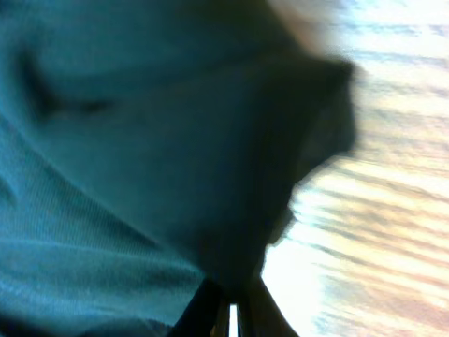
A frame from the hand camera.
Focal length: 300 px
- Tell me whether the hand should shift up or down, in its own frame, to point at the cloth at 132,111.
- The gripper should go up.
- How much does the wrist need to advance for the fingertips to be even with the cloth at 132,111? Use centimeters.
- It's 3.9 cm.
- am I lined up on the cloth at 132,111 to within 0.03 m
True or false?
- False.
